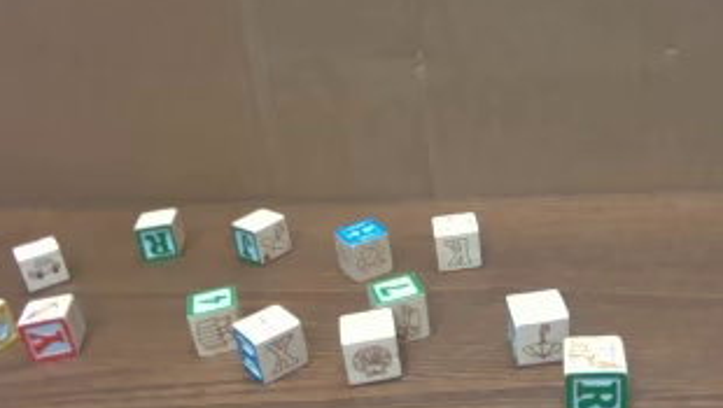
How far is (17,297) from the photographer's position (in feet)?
1.95

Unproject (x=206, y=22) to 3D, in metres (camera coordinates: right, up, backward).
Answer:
(-0.127, 0.151, -0.650)

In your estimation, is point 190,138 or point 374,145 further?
point 190,138

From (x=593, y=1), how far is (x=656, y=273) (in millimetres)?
204

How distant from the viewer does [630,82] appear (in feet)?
1.82

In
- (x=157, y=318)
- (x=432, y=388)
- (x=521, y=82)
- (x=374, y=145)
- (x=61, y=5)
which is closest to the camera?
(x=432, y=388)

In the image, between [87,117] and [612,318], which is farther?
[87,117]

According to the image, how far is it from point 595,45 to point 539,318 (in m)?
0.25

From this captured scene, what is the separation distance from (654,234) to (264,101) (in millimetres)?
340

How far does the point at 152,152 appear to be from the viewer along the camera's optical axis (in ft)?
2.39

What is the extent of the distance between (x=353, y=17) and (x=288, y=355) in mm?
290

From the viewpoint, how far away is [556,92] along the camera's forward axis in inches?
22.68

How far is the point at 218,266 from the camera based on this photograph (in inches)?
23.07

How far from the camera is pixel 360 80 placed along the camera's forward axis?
0.62 meters

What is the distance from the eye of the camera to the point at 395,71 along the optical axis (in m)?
0.61

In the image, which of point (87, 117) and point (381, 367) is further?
point (87, 117)

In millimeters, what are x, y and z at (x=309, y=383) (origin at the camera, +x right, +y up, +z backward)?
(-29, -102, -428)

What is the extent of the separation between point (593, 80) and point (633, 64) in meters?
0.03

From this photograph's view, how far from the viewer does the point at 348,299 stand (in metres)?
0.51

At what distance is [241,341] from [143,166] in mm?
351

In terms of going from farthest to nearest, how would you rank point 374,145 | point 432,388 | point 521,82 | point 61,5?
point 61,5, point 374,145, point 521,82, point 432,388

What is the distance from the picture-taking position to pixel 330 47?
62.3cm

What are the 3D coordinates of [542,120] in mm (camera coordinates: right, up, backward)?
(143, 66, -588)
